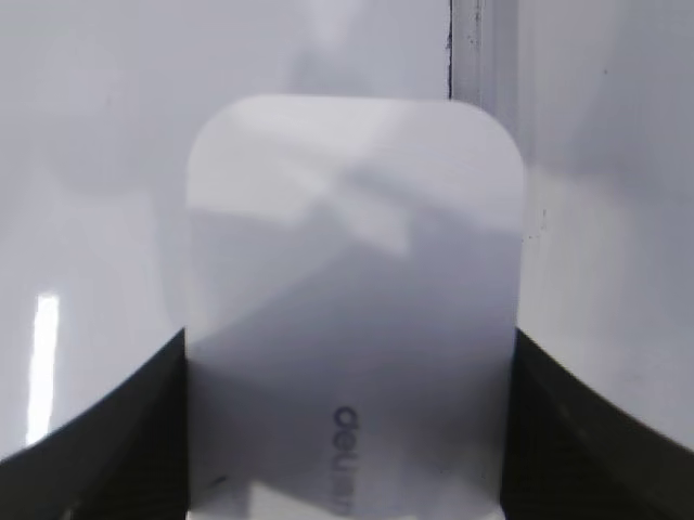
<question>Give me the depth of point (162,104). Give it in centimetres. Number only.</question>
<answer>23.5</answer>
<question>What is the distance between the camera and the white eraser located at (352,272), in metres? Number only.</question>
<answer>0.096</answer>
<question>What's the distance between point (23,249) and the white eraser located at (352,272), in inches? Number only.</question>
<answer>7.9</answer>
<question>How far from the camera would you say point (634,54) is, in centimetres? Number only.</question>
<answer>22.5</answer>
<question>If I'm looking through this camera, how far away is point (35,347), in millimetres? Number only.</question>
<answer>232</answer>
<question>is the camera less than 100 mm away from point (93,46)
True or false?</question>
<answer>False.</answer>
